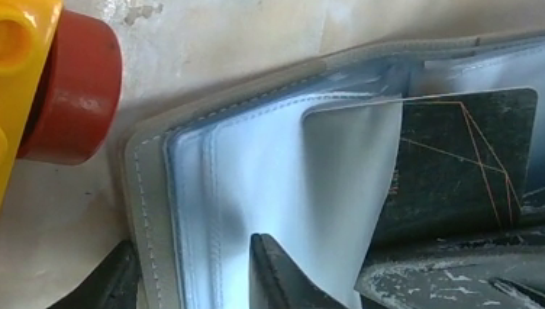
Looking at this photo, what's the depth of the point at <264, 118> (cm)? ~14.9 centimeters
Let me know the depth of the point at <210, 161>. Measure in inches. ~5.7 inches
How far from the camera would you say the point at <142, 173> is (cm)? ~13.9 centimeters
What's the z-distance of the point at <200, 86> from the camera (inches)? ~5.6 inches
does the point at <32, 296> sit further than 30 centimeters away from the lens Nope
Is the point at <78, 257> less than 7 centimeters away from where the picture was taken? Nope
